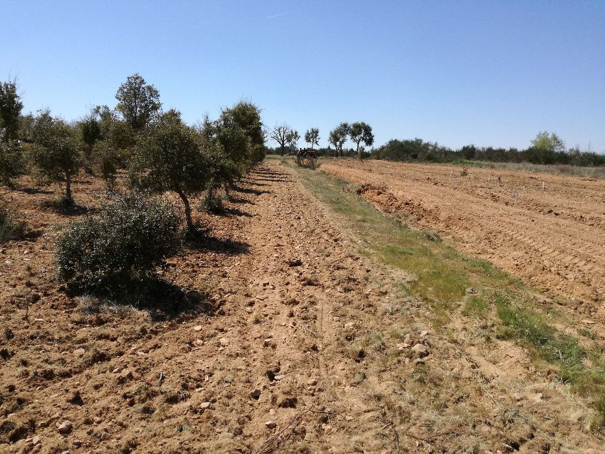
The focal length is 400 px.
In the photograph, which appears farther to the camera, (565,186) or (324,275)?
(565,186)

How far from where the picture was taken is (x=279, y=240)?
40.2ft

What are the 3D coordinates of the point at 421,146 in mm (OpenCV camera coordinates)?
(21471, -14528, 71125)

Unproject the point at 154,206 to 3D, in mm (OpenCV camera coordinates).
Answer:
(-3014, -415, 8023)

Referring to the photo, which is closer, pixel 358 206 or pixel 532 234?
pixel 532 234

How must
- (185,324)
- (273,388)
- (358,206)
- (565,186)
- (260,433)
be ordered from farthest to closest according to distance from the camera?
(565,186), (358,206), (185,324), (273,388), (260,433)

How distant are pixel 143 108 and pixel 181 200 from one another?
17.1m

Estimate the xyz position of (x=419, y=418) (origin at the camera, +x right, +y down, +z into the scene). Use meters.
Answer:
(1.24, 2.02, 4.18)

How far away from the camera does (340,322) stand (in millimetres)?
6523

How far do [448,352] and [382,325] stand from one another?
113 cm

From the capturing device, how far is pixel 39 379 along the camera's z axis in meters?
4.73

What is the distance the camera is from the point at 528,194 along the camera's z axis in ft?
71.7

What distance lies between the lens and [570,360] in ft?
16.8

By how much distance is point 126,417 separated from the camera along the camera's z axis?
420cm

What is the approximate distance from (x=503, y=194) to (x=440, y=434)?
21.0m

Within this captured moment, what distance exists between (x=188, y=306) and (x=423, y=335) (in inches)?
159

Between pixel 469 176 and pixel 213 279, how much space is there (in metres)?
29.4

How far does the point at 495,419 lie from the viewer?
13.6 feet

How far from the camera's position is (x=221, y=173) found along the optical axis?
17.7 metres

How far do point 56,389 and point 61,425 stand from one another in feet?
2.28

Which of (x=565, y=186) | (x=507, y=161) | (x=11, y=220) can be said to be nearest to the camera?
(x=11, y=220)

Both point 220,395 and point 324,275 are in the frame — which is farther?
point 324,275

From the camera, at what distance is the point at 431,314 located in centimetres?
662
